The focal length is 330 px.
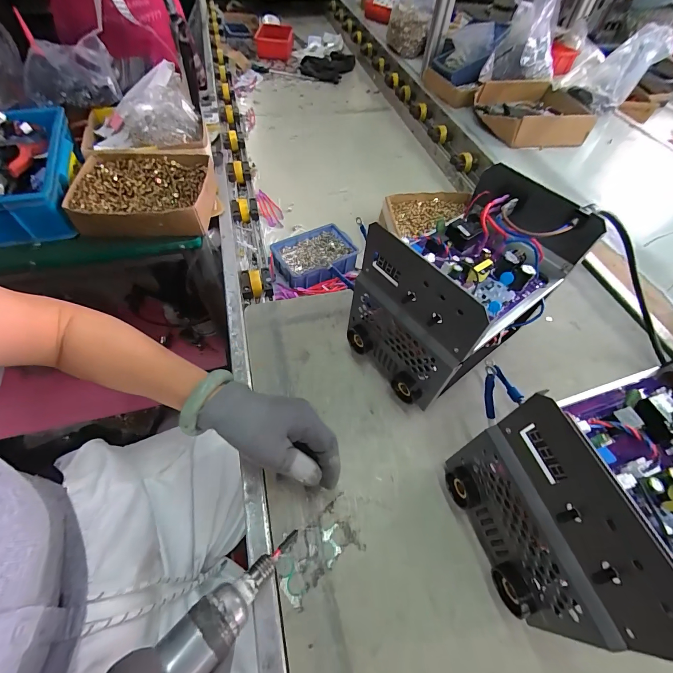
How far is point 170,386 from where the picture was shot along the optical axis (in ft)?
1.070

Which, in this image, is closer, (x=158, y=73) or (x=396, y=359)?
(x=396, y=359)

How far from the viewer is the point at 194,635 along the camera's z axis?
0.801ft

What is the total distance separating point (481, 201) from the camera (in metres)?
0.392

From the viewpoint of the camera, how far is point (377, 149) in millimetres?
926

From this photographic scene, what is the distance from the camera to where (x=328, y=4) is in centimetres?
158.0

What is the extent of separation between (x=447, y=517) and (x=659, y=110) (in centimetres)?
156.8

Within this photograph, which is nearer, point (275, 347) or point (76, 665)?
point (76, 665)

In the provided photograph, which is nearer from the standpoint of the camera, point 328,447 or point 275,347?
point 328,447

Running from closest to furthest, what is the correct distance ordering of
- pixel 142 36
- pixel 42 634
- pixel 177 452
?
1. pixel 42 634
2. pixel 177 452
3. pixel 142 36

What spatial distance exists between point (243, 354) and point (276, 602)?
0.898 ft

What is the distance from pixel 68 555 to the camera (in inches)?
11.94

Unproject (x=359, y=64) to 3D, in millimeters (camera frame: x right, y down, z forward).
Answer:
(88, -1029, 1245)

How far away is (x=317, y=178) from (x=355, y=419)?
0.688 m

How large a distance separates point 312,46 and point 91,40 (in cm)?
92.0

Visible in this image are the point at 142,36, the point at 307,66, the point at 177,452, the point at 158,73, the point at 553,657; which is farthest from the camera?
the point at 307,66

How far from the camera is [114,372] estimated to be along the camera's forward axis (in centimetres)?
33.7

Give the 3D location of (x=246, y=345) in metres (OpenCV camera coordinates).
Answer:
(-0.125, 0.013, 0.458)

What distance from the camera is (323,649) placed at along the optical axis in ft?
0.950

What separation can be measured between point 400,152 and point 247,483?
90.5cm

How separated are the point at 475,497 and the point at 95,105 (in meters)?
0.948

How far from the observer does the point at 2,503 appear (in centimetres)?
20.0

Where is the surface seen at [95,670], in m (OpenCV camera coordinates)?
(-0.200, 0.277, 0.272)
